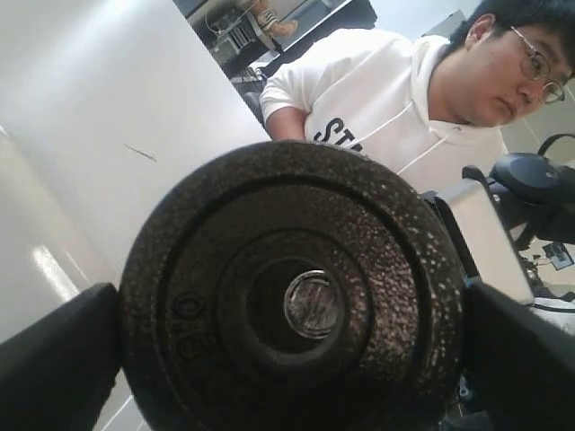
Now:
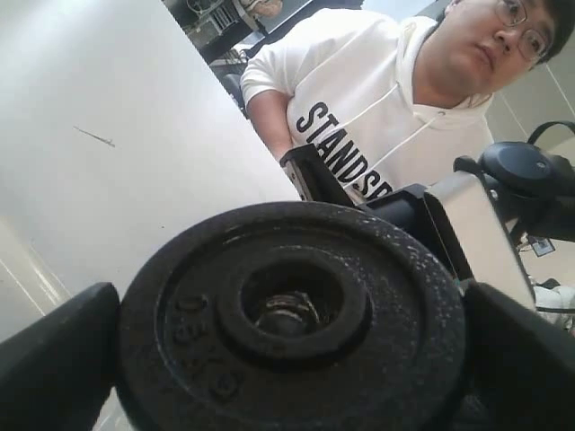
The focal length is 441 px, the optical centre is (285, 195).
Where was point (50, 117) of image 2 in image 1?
[101, 134]
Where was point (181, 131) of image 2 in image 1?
[211, 146]
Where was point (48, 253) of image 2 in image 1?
[104, 254]
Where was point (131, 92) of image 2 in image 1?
[167, 112]
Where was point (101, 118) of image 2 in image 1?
[142, 136]
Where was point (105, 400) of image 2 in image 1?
on the gripper
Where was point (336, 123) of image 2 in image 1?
[352, 138]
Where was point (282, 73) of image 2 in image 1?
[300, 90]
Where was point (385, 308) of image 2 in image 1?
moved
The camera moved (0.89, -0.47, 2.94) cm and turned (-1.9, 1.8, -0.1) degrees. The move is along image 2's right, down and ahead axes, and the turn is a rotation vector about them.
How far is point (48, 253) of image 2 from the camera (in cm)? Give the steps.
Match in image 1: (104, 254)
Lens distortion: small
With the camera's turn undone = (104, 254) rotated by (1.9, -1.8, 0.1) degrees = (88, 240)
Shift in x = 88 − 48 = 40 px
Pixels from centre = 88 − 285 = -197 px
Depth = (focal length × move right − pixels from centre × move ahead) ÷ shift = (441 × 0.89 − (-197) × 2.94) ÷ 40 = (392.49 − (-579.18)) ÷ 40 = 971.67 ÷ 40 = 24.3 cm
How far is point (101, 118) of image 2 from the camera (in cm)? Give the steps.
Match in image 1: (142, 136)
Lens distortion: small
With the camera's turn undone = (142, 136) rotated by (1.9, -1.8, 0.1) degrees = (126, 120)
Shift in x = 126 − 101 = 25 px
Pixels from centre = 126 − 285 = -159 px
Depth = (focal length × move right − pixels from centre × move ahead) ÷ shift = (441 × 0.89 − (-159) × 2.94) ÷ 25 = (392.49 − (-467.46)) ÷ 25 = 859.95 ÷ 25 = 34.4 cm
